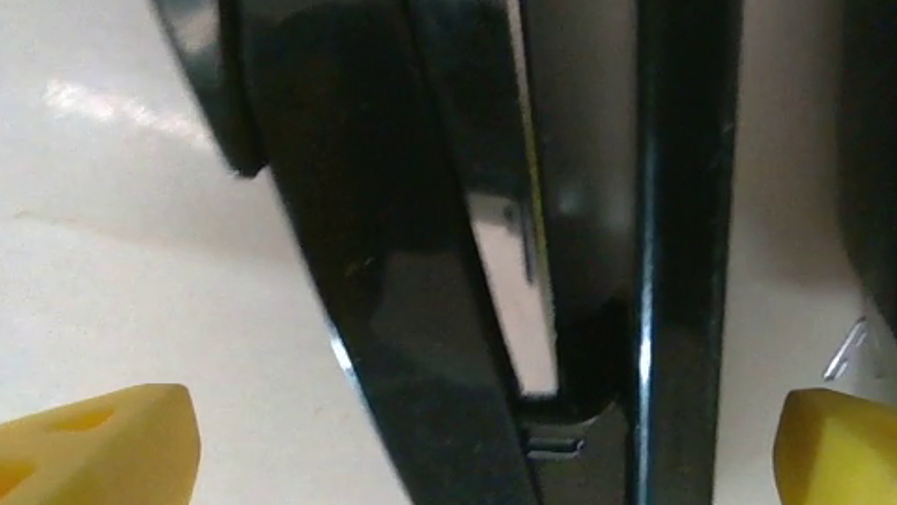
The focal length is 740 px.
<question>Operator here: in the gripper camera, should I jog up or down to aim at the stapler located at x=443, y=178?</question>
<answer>Up.</answer>
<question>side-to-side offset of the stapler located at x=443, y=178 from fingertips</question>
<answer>Left 0.5 centimeters.</answer>
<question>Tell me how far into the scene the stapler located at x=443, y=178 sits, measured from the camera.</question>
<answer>About 7.2 centimeters.</answer>
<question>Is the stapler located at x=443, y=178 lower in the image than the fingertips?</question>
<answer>No.</answer>
